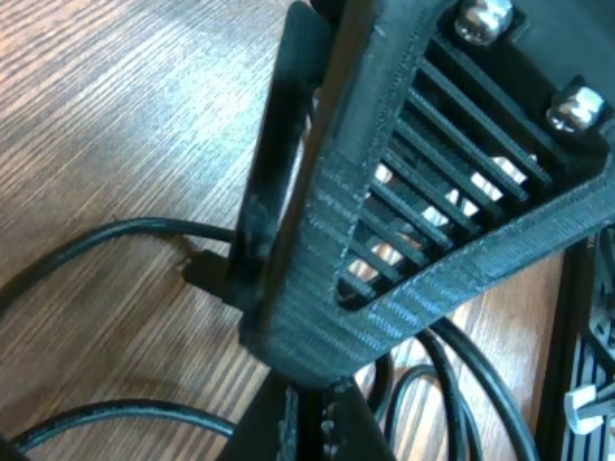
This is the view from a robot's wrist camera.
the spot at pixel (261, 205) camera depth: 12.5 centimeters
viewer distance to the spot at pixel (480, 421): 30.3 centimeters
true distance the spot at pixel (261, 205) to the spot at pixel (480, 421): 24.4 centimeters
more distant: the spot at pixel (170, 210) or the spot at pixel (390, 207): The spot at pixel (170, 210)
camera range gap the spot at pixel (125, 180) over the spot at pixel (302, 187): 11.8 centimeters
